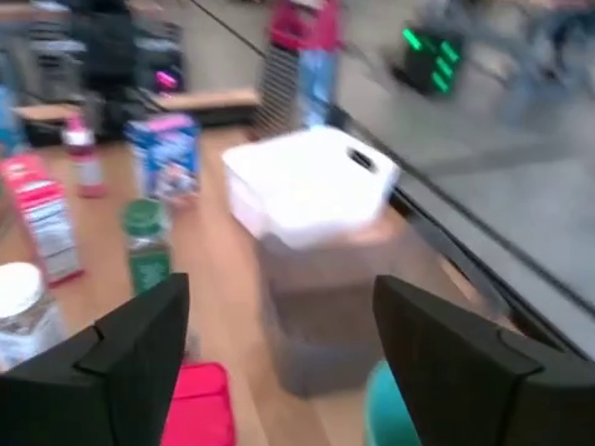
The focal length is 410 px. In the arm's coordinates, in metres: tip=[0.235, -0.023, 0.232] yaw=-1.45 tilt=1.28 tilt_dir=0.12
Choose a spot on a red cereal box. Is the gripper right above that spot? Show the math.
Red cereal box: pixel (36, 189)
Going straight down, the gripper lands: below the image
Gap right in the image ≈ -0.206 m
Gap up in the image ≈ 0.243 m
Image right, in the arm's axes = (cos(yaw), sin(yaw)) = (cos(-1.45), sin(-1.45)) = (0.121, -0.993)
Image up, in the arm's axes = (-sin(yaw), cos(yaw)) = (0.993, 0.121)
Move = gap right × image right + gap up × image up = -0.206 × (0.121, -0.993) + 0.243 × (0.993, 0.121) = (0.216, 0.234) m
New position = tip + move = (0.235, -0.023) + (0.216, 0.234) = (0.451, 0.211) m
Length of the move = √(0.216² + 0.234²) = 0.318 m
Lined up (within 0.02 m)? 0.318 ≥ 0.02, so no
